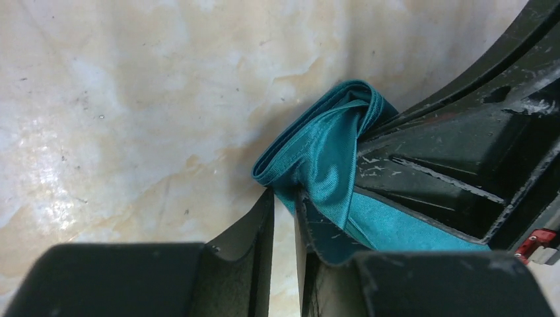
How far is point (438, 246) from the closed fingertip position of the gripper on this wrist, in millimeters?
90

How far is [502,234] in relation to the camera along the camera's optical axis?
0.121 meters

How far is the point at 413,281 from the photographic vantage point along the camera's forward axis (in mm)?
31

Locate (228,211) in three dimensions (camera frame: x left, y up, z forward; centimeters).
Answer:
(2.9, -2.8, 14.8)

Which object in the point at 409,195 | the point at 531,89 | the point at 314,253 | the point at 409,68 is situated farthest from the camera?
the point at 409,68

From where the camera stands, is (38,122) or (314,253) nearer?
(314,253)

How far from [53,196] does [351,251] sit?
12.7cm

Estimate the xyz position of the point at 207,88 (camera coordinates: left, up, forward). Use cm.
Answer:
(3.6, 3.2, 13.2)

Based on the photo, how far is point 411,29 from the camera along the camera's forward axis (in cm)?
16.0

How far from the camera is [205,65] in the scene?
130 mm

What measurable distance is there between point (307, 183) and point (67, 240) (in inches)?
4.40

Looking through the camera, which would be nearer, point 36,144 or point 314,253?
point 314,253

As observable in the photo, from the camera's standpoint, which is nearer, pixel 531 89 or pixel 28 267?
pixel 531 89

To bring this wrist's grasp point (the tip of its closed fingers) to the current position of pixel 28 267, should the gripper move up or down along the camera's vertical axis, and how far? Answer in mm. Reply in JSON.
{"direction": "down", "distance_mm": 29}

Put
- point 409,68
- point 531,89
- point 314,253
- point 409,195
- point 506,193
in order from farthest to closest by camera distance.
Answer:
1. point 409,68
2. point 409,195
3. point 506,193
4. point 531,89
5. point 314,253

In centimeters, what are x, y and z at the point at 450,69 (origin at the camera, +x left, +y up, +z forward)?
(-10.3, 5.5, 17.5)

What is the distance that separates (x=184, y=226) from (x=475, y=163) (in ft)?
0.458

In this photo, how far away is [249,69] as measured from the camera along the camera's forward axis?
0.447 feet

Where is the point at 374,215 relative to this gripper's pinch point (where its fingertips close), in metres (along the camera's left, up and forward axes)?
(-0.050, -0.012, 0.008)

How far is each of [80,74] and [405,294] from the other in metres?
0.137

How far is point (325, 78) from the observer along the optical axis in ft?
0.492

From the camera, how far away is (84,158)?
12.2 centimetres

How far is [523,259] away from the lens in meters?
0.115

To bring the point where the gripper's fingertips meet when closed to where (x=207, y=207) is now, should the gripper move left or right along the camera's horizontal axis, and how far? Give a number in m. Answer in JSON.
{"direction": "left", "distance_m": 0.039}

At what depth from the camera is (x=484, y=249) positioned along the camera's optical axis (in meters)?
0.125

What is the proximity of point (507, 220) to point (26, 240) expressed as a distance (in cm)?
20.6
